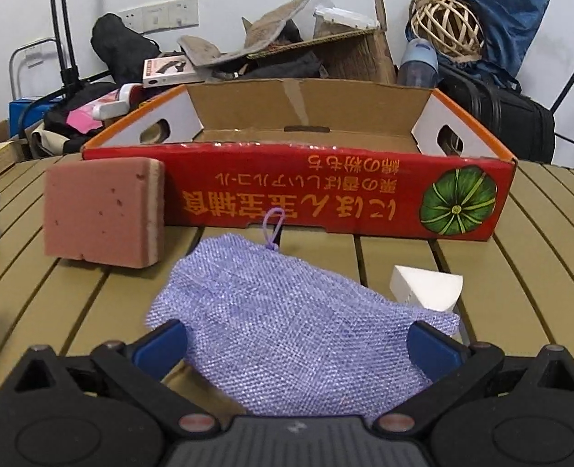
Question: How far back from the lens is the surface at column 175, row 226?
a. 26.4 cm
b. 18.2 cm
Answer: a

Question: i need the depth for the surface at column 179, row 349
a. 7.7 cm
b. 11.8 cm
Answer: b

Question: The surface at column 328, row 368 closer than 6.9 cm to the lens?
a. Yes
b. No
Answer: b

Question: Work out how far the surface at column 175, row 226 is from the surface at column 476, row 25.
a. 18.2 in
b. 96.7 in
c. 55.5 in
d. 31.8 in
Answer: d

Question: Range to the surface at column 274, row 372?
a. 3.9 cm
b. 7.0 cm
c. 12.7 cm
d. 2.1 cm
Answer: c

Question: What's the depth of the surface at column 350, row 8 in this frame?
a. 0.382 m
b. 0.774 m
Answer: b

